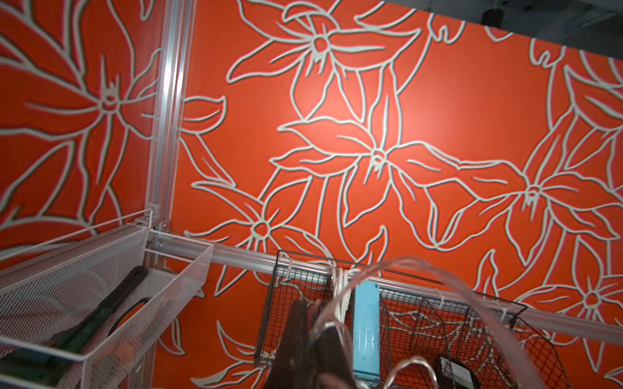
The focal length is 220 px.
The camera depth at the spot at x=175, y=347 is 0.513 metres.
The distance from the camera to the spot at x=548, y=212 exceeds that to the spot at x=108, y=318 by 0.167 metres.
The spot at x=180, y=204 lies at roughly 0.452 metres from the camera.
